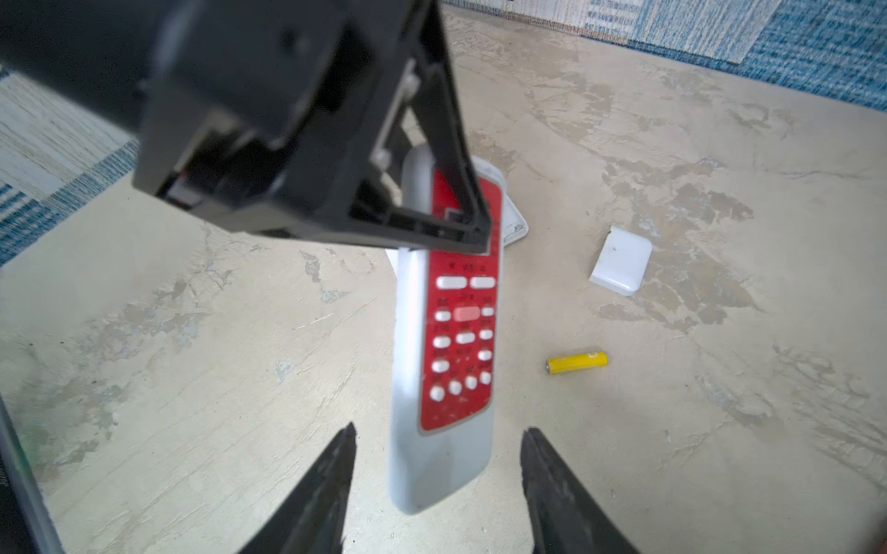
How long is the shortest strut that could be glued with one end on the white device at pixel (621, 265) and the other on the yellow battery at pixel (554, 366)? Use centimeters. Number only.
5.4

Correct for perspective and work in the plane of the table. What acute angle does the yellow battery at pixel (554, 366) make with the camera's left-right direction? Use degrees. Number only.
7

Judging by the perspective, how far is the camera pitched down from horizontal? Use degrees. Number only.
62

